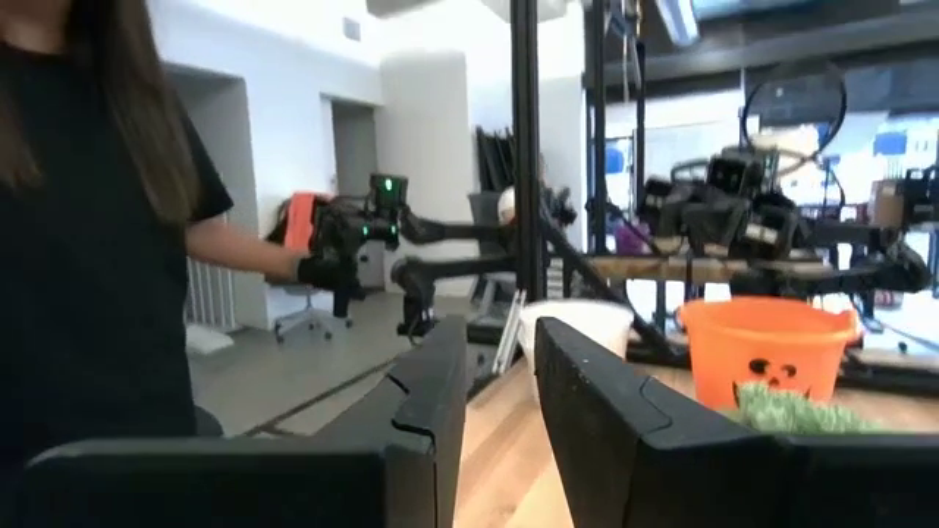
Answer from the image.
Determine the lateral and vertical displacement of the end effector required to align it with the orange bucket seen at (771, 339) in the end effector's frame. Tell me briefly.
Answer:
Go 274 mm right and 170 mm down.
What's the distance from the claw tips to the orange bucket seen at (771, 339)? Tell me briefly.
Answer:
Estimated at 438 mm.
